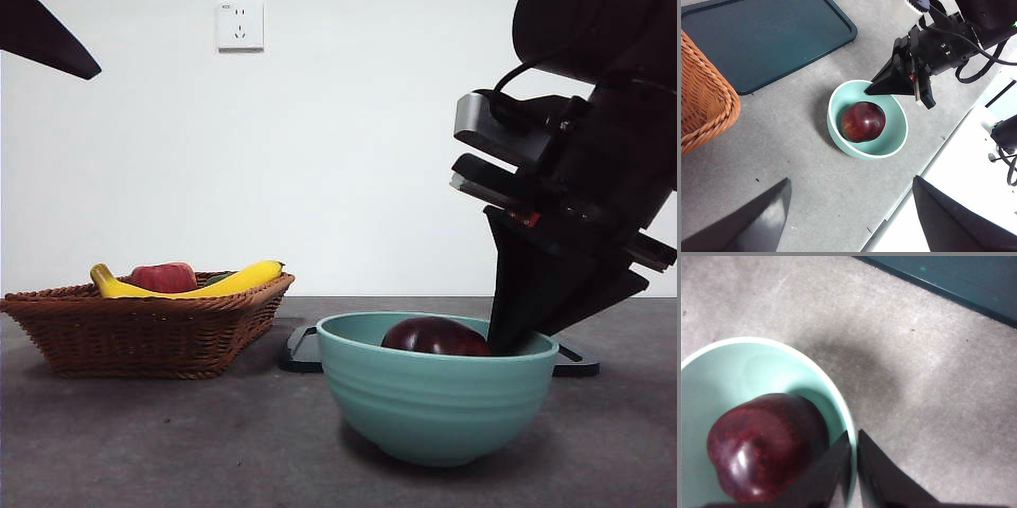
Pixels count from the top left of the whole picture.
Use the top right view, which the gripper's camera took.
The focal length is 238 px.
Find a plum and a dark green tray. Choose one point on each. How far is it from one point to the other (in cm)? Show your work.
Plum: pixel (862, 121), depth ≈ 32.0 cm
Dark green tray: pixel (760, 36), depth ≈ 37.7 cm
Gap in the image plane ≈ 20.8 cm
Depth gap = 37.7 - 32.0 = 5.7 cm
Straight-line distance = sqrt(gap in the image plane^2 + depth gap^2) = sqrt(20.8^2 + 5.7^2) = 21.6 cm
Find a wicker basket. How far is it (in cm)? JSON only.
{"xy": [702, 99], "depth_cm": 28.5}
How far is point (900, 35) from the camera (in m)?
0.513
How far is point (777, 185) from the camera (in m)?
0.111
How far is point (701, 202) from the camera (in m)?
0.264
